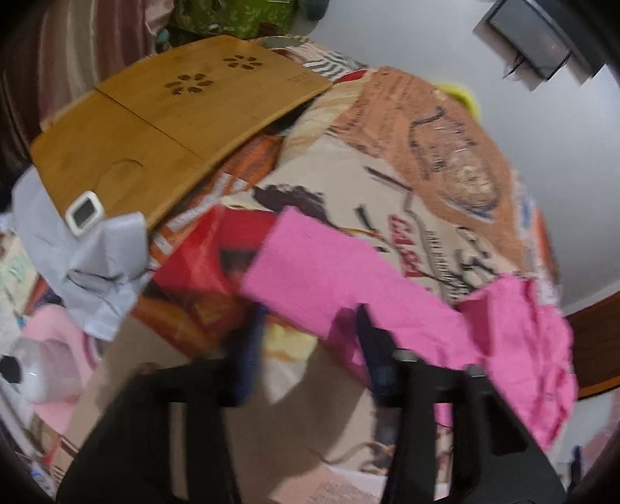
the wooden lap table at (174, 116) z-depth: 24.6 centimeters
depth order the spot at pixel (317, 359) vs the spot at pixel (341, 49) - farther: The spot at pixel (341, 49)
